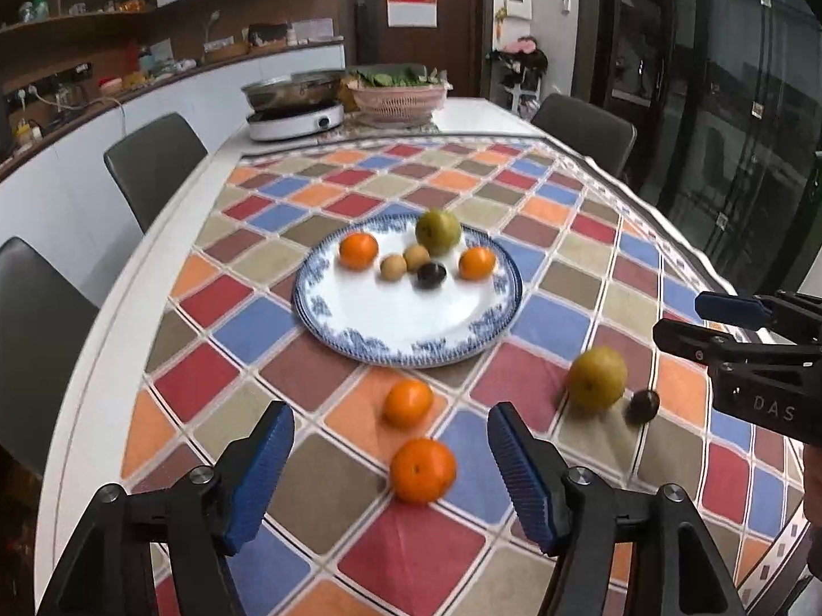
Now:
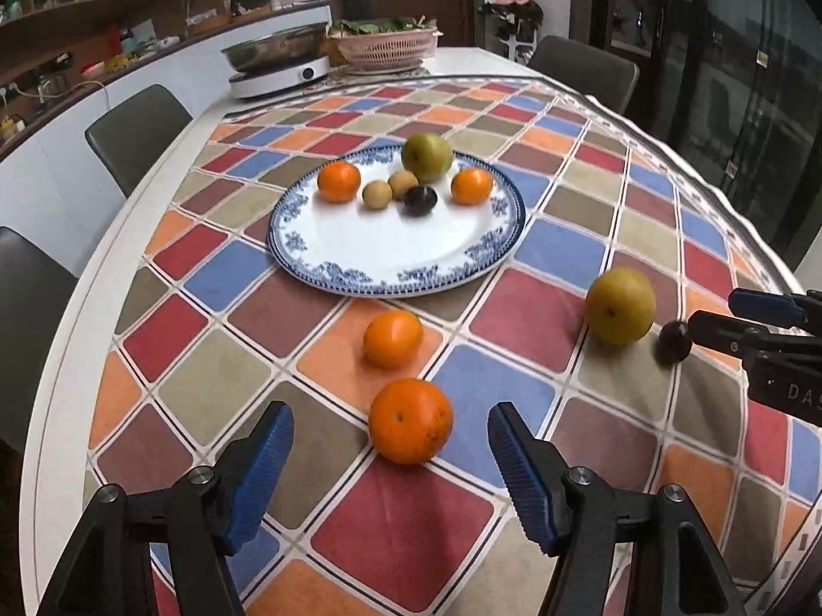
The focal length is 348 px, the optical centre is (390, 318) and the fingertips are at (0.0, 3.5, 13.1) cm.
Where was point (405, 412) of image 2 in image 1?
[420, 465]
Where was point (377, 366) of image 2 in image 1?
[395, 426]
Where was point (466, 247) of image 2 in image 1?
[470, 322]
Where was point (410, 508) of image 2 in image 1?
[420, 539]
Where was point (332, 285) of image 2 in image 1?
[356, 352]
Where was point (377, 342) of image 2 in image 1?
[396, 405]
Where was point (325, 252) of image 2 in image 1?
[348, 319]
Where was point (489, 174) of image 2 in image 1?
[493, 251]
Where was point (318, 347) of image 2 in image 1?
[343, 406]
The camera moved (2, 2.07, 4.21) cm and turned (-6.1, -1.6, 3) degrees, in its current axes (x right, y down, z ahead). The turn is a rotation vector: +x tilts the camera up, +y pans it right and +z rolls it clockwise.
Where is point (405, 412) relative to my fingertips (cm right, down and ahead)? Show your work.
Same point in image 1: (420, 465)
Lens distortion: too large to triangulate
Depth by eye: about 15.0 cm
Right of the camera: about 0.6 cm
Down from the camera: about 4.2 cm
From the fingertips = (right, down, depth) - fingertips = (0.6, 4.2, 15.0) - (0.0, 3.5, 13.1) = (0.6, 0.7, 1.9) cm
Between the fingers? no
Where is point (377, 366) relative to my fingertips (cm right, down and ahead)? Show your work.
Same point in image 1: (395, 426)
Lens distortion: small
Corrected for the turn = (395, 426) rotated by (6.1, 1.6, -3) degrees = (409, 386)
Disparity in x = 409 - 377 = 32 px
Pixels from centre = 409 - 390 = 19 px
Depth = (focal length * move right - pixels from centre * move ahead) / disparity = (348 * 2 - 19 * 4.21) / 32 = (696 - 79.99) / 32 = 616.01 / 32 = 19.3 cm
Right of the camera = (x - centre x) * depth / focal length = (377 - 390) * 19.3 / 348 = -0.7 cm
Down from the camera = (y - centre y) * depth / focal length = (366 - 318) * 19.3 / 348 = 2.7 cm
From the fingertips = (right, down, depth) - fingertips = (-0.7, 2.7, 19.3) - (0.0, 3.5, 13.1) = (-0.7, -0.8, 6.2) cm
Between the fingers? no
